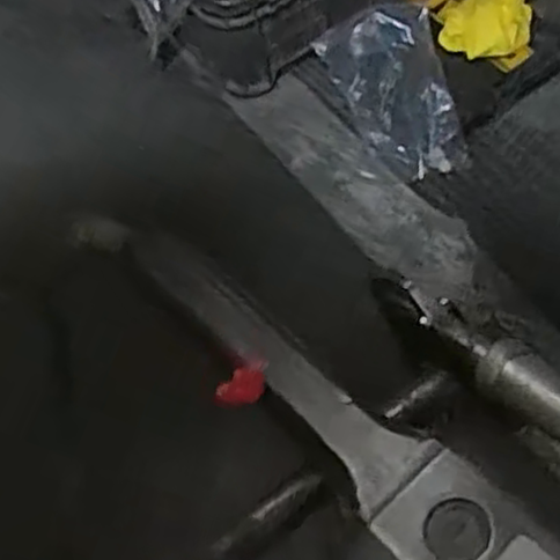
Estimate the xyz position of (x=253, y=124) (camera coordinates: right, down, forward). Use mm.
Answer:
(-42, -257, 1431)

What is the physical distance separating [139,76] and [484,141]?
61.1 cm

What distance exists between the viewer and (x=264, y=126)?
143.3 centimetres

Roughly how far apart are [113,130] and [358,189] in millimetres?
527

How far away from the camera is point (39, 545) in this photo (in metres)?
1.148

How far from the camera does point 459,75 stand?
1385 mm

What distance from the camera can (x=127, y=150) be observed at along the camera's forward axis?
162.7cm

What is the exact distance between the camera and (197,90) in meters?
1.483

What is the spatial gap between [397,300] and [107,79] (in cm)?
130.5

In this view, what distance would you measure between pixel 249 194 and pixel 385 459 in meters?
1.173

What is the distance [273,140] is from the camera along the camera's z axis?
140.9cm

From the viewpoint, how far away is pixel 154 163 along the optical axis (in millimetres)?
1603

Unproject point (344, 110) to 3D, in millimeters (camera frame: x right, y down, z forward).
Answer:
(104, -275, 1393)

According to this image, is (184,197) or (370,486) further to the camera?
(184,197)

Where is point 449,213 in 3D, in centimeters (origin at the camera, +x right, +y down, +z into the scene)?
(26.2, -10.3, 131.8)

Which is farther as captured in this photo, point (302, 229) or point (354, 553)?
point (302, 229)

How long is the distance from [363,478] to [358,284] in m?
1.092

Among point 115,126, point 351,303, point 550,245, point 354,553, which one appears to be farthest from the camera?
point 115,126

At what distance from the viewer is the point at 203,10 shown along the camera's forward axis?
4.523 ft

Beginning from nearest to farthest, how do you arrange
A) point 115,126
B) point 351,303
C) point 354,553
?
1. point 354,553
2. point 351,303
3. point 115,126

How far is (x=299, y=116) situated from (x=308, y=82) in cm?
5.8

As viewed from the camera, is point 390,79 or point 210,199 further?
point 210,199

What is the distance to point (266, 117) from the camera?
1.453 metres
